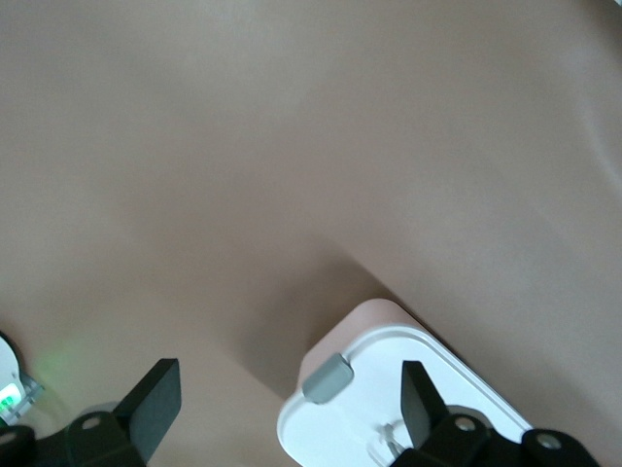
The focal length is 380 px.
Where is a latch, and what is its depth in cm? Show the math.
Pixel: (326, 377)
Edge pixels: (306, 400), (349, 362)
Size in pixels = √((349 - 306)² + (400 - 362)²) = 57 px
Physical size ≈ 7.0 cm
Distance = focal length × physical size / size in pixels = 380 × 7.0 / 57 = 46.7 cm
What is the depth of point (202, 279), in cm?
57.2
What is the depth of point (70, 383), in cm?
62.4
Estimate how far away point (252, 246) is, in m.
0.558
